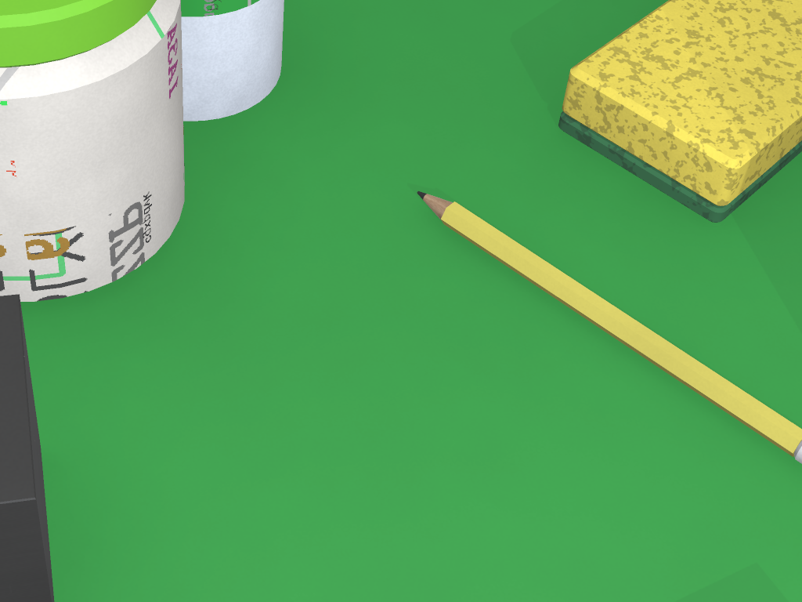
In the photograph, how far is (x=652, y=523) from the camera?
377 millimetres

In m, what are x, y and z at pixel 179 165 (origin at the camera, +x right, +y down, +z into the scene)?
(-0.062, -0.038, 0.417)

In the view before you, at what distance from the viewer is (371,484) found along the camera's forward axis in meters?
0.38

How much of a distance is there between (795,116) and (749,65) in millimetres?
25

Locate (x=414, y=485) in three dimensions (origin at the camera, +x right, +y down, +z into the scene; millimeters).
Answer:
(4, 47, 379)

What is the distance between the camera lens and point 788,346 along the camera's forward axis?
0.42 metres

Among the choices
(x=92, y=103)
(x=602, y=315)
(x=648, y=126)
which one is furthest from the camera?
(x=648, y=126)

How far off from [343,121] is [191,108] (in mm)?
48

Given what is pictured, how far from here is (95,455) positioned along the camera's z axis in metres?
0.38

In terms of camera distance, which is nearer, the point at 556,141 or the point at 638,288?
the point at 638,288

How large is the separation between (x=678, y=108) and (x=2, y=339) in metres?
0.23

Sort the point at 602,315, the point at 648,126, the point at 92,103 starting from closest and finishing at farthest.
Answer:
the point at 92,103 → the point at 602,315 → the point at 648,126

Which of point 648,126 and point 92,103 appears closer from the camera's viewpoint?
point 92,103

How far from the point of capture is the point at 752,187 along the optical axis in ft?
1.52

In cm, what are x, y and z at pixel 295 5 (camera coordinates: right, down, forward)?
(-3.7, -10.3, 51.5)

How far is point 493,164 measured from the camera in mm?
467

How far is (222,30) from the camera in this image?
1.462 feet

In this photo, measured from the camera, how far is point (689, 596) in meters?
0.36

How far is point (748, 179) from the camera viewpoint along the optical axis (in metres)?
0.45

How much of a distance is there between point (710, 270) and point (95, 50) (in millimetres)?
193

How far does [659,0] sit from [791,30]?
6.3 cm

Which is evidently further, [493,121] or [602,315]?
[493,121]

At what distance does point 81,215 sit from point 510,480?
131mm
